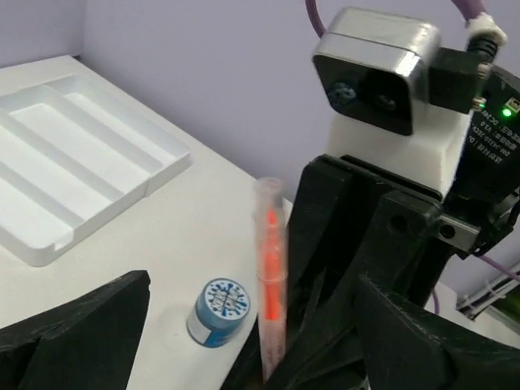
gap fingertips the orange pen at column 270, row 211 (centimetres) = 5.3
